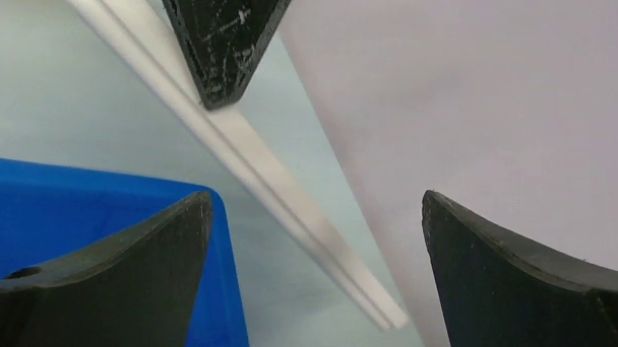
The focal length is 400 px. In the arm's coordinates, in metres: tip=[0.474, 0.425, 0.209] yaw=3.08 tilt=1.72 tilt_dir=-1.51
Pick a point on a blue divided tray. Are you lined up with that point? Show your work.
Blue divided tray: pixel (47, 211)
Going straight down, the gripper lands at: (303, 210)
Offset right in the picture ≈ -0.082 m
Offset up in the picture ≈ 0.038 m
Picture right, in the arm's axes = (cos(yaw), sin(yaw)) = (cos(3.08), sin(3.08)) = (-0.998, 0.062)
Picture up, in the arm's axes = (-sin(yaw), cos(yaw)) = (-0.062, -0.998)
Move = offset right * picture right + offset up * picture up = -0.082 * (-0.998, 0.062) + 0.038 * (-0.062, -0.998) = (0.079, -0.043) m
Goal = tip + move = (0.474, 0.425) + (0.079, -0.043) = (0.553, 0.382) m
Length of the move = sqrt(0.079^2 + (-0.043)^2) = 0.090 m
Lined up (within 0.02 m)? 0.090 >= 0.02, so no
